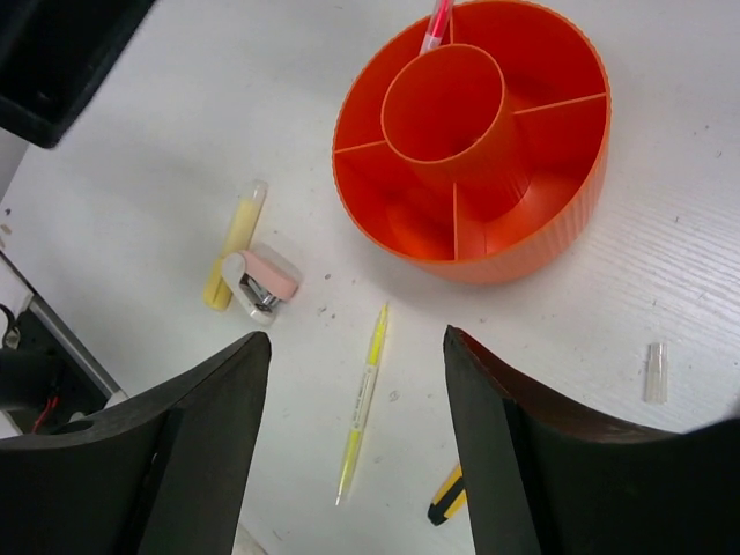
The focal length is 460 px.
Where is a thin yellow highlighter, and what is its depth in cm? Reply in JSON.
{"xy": [378, 338], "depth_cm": 33.6}
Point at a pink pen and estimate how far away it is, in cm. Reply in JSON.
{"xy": [433, 31], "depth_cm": 25.5}
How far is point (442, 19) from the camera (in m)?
0.25
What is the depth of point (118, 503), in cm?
6.2
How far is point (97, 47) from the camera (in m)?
0.15
